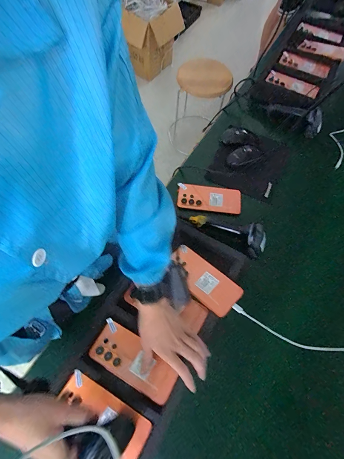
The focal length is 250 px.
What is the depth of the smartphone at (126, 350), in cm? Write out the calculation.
Edge pixels: (97, 336), (173, 387)
Physical size parallel to the image plane: about 17.4 cm
Size in pixels = sqrt((173 - 97)^2 + (387 - 336)^2) = 92 px
Distance from the camera = focal length * physical size / size in pixels = 250 * 17.4 / 92 = 47.3 cm
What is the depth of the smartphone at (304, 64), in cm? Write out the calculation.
Edge pixels: (280, 57), (328, 73)
Physical size parallel to the image plane: about 17.1 cm
Size in pixels = sqrt((328 - 280)^2 + (73 - 57)^2) = 51 px
Distance from the camera = focal length * physical size / size in pixels = 250 * 17.1 / 51 = 83.8 cm
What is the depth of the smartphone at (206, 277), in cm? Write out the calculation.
Edge pixels: (178, 250), (240, 298)
Physical size parallel to the image plane: about 16.7 cm
Size in pixels = sqrt((240 - 178)^2 + (298 - 250)^2) = 78 px
Distance from the camera = focal length * physical size / size in pixels = 250 * 16.7 / 78 = 53.5 cm
